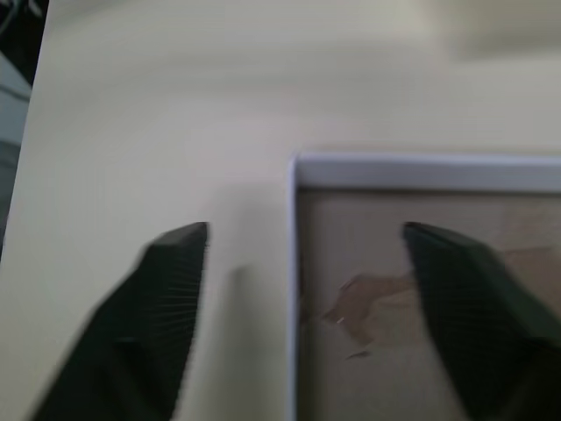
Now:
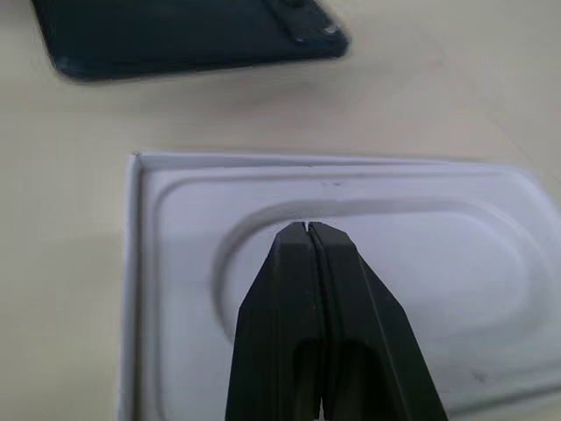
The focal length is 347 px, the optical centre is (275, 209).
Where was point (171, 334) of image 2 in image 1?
[406, 68]
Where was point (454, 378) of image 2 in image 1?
out of view
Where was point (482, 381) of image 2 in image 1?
out of view
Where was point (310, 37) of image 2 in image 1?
out of view
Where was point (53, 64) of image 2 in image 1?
out of view
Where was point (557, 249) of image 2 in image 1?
out of view
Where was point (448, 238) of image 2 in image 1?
out of view
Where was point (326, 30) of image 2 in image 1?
out of view
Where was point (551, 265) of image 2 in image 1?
out of view
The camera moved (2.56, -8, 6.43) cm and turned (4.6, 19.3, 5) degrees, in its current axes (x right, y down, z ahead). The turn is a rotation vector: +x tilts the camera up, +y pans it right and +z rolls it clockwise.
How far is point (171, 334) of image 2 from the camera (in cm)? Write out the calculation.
In image 1: (406, 68)
Lens distortion: small
Corrected for the turn = (406, 68) rotated by (-4.6, -19.3, -5) degrees = (271, 102)
Shift in y = 102 - 334 = -232 px
Pixels from centre = 102 - 209 = -107 px
Depth = (focal length * move down - pixels from centre * move ahead) / shift = (347 * (-8) - (-107) * 6.43) / (-232) = (-2776 - (-688.01)) / (-232) = -2087.99 / (-232) = 9.0 cm
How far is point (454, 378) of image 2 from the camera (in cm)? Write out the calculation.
In image 1: out of view, so can't triangulate
Estimated depth: about 9.8 cm
